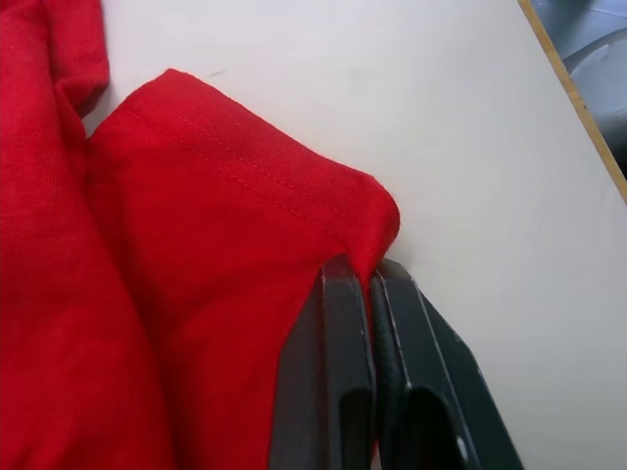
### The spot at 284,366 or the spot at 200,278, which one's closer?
Of the spot at 200,278 and the spot at 284,366, the shallower in depth is the spot at 284,366.

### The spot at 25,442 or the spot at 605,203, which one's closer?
Of the spot at 605,203 and the spot at 25,442, the shallower in depth is the spot at 25,442.

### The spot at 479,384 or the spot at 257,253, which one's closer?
Of the spot at 257,253 and the spot at 479,384, the shallower in depth is the spot at 479,384.

